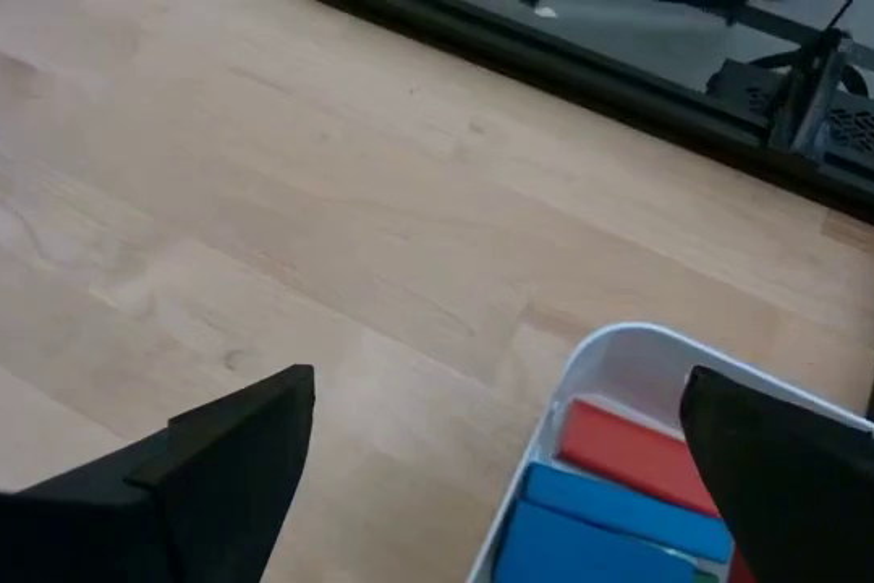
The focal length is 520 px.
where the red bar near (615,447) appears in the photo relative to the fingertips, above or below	below
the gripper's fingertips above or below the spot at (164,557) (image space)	above
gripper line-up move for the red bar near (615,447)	right: 5 cm / down: 8 cm
